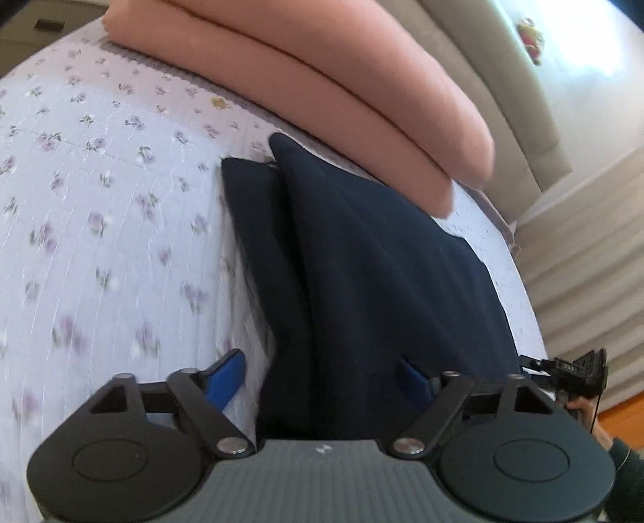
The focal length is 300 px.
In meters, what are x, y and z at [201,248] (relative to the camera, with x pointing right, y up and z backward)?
(-0.079, 0.018, -0.185)

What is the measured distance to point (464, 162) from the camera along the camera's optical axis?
1.284 feet

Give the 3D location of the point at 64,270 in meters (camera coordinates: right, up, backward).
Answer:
(-0.138, 0.003, -0.117)

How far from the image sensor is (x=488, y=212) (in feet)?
4.079

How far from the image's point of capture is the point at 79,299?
118mm

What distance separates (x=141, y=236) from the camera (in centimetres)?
15.9

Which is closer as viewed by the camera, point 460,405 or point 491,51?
point 460,405

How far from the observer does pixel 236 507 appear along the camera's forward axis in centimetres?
3.9

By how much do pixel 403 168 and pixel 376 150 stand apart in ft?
0.188

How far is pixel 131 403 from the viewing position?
0.070 meters

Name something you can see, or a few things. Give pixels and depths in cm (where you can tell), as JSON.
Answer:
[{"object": "curtain", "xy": [583, 262]}, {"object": "navy garment", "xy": [382, 262]}, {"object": "folded pink duvet", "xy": [322, 81], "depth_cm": 28.8}, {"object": "floral bed sheet", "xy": [100, 241], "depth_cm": 13.9}]

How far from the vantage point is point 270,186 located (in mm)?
209

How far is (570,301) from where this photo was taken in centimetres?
133.6

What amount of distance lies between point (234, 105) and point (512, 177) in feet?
4.537

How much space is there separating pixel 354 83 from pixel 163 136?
0.711ft

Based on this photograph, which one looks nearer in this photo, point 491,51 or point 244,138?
point 244,138

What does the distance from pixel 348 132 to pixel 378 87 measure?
0.240 ft

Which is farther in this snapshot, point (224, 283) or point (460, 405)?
point (224, 283)
